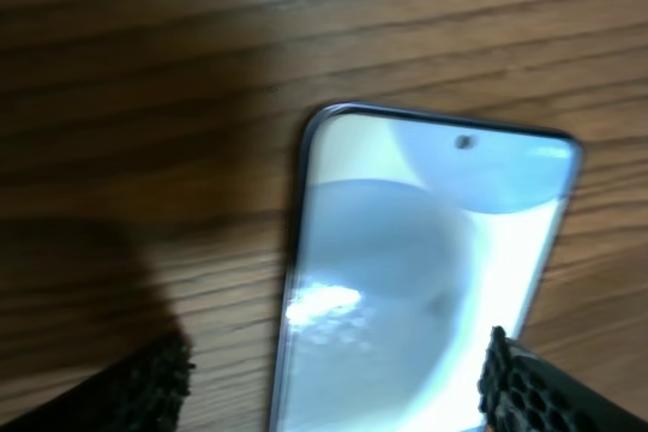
Would the gripper still be short of the phone at pixel x=432, y=193 after advancing 40 millimeters in the direction it points? Return JSON. Answer: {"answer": false}
Which side of the fingers is the phone at pixel x=432, y=193 on, and how far over? Use millimetres. Return JSON. Use signs: + is right. Answer: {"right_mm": 23}
Up or down in my own frame, to aim at the phone at pixel x=432, y=193? Return JSON. Answer: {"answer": "up"}
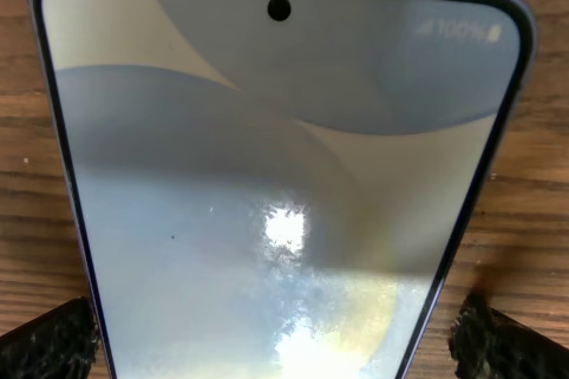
Up or down in my own frame, to aim at the phone at pixel x=281, y=104? Return JSON. Answer: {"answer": "up"}
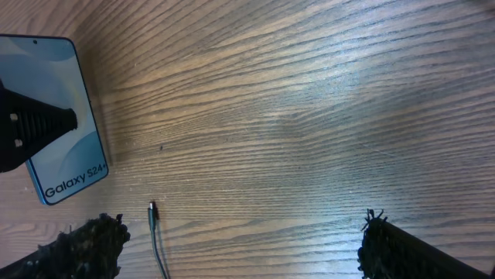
Up or down in my own frame, to aim at the phone at pixel x=40, y=70? Return JSON. Answer: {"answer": "up"}
